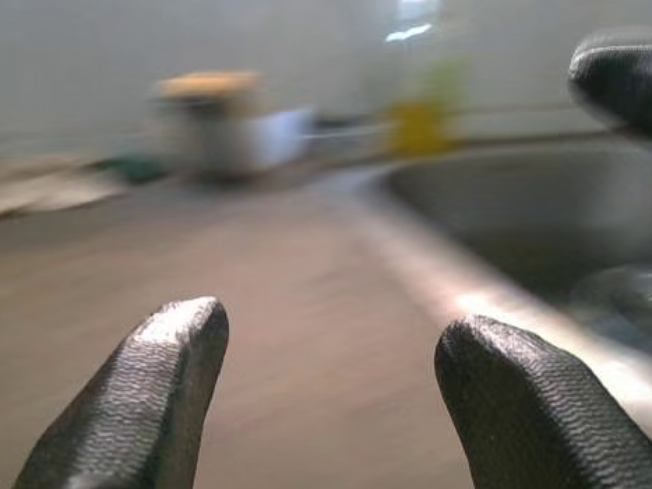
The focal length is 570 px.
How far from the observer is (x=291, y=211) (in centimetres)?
44.9

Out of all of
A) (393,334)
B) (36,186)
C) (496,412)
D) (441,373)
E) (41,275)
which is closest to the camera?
(496,412)

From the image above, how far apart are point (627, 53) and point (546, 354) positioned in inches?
5.75

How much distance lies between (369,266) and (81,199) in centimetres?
30.0

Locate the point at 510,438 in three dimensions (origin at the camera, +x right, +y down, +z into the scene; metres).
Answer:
(0.025, 0.027, 0.078)

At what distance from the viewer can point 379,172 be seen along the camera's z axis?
1.951 ft

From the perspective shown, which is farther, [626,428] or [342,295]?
[342,295]

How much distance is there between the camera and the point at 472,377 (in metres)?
0.093

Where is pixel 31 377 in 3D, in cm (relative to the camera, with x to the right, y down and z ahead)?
(-12.7, 5.7, 23.3)

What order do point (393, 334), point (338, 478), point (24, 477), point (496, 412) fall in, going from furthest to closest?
point (393, 334) → point (338, 478) → point (496, 412) → point (24, 477)

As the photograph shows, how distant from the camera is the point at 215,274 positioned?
334mm

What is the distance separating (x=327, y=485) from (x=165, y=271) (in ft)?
0.682

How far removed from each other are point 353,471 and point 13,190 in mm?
480

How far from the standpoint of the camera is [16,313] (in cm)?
29.6

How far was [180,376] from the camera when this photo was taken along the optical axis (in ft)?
0.231

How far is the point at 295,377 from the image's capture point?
0.743 ft

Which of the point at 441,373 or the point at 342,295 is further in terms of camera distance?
the point at 342,295

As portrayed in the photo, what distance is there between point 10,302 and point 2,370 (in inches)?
3.11

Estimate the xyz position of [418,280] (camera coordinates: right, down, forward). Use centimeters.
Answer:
(5.0, 2.0, 31.3)

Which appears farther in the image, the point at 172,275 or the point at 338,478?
the point at 172,275

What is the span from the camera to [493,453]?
0.272 ft

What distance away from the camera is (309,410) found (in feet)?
0.674
